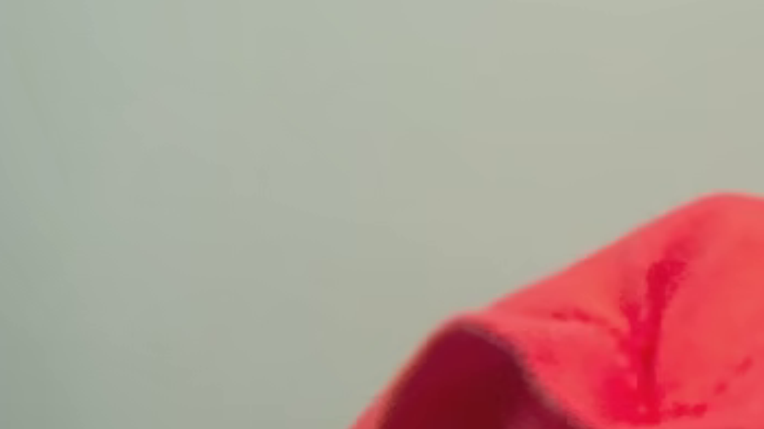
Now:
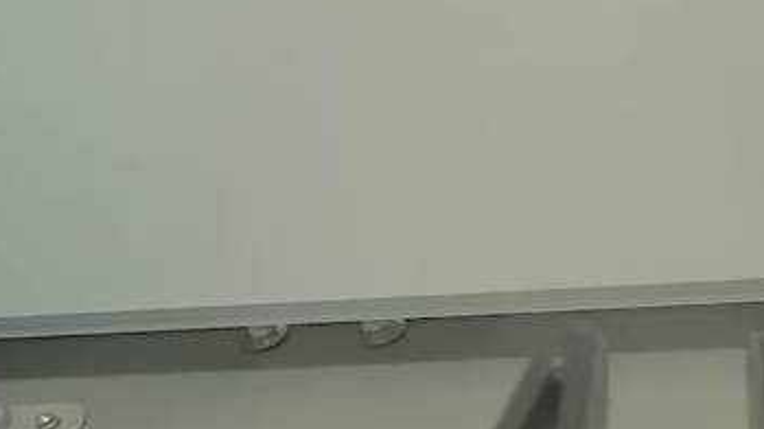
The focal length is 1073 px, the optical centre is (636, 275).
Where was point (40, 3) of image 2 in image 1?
[250, 373]
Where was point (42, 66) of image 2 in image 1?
[236, 427]
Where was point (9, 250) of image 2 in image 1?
out of view
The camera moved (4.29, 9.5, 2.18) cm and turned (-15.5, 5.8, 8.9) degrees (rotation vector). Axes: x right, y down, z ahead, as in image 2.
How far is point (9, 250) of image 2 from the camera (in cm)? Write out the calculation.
In image 1: out of view, so can't triangulate
Depth by eye: about 80.6 cm
